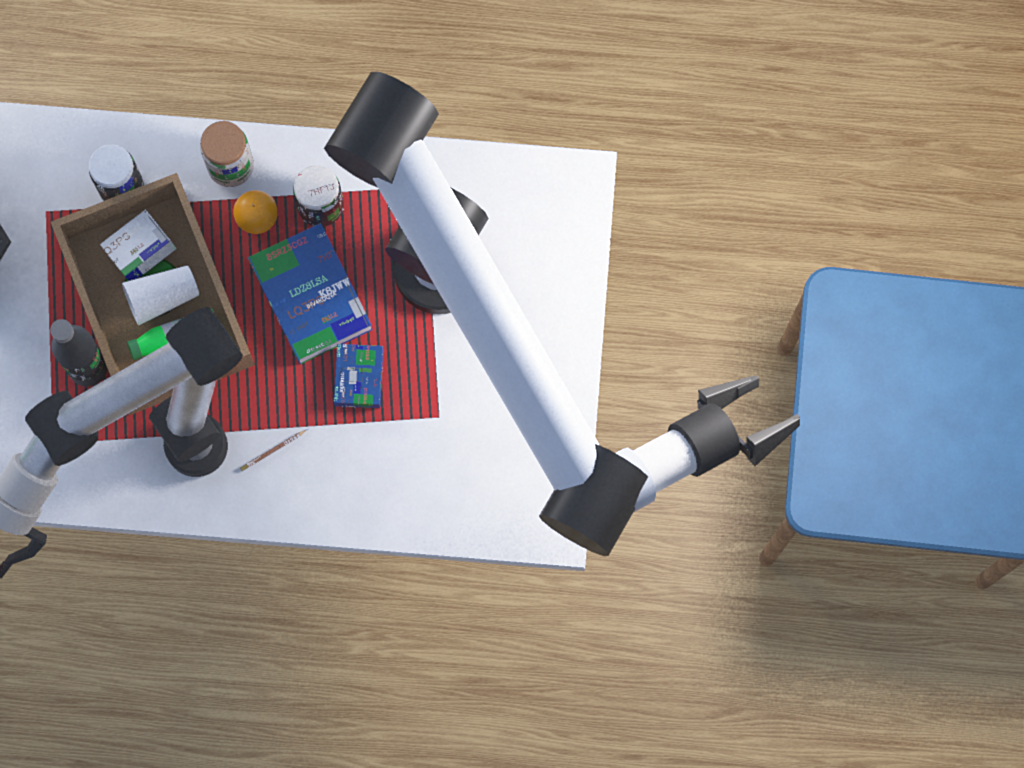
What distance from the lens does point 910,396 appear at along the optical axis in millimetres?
3906

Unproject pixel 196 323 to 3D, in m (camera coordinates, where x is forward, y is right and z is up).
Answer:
(3.177, -0.408, 0.078)

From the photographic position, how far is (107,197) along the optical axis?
3670 millimetres

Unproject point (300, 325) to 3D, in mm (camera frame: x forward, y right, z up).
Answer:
(3654, -315, 87)

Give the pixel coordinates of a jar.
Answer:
(114, 171)

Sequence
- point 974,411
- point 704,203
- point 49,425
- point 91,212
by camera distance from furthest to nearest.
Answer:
point 704,203
point 974,411
point 91,212
point 49,425

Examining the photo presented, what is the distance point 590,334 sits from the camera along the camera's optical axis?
3.686m

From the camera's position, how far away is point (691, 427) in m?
3.263

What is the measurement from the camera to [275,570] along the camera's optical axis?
14.109 ft

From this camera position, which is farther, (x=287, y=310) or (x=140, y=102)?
(x=140, y=102)

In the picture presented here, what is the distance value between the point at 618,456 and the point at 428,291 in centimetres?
57.9

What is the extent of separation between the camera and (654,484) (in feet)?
10.635

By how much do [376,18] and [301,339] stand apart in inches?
42.06

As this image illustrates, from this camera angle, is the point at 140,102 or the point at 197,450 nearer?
the point at 197,450

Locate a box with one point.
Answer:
(138, 246)

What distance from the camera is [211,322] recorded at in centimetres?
318.7

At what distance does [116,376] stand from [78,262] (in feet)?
1.582

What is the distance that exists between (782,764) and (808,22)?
4.456 feet

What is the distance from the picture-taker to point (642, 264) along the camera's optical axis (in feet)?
14.525
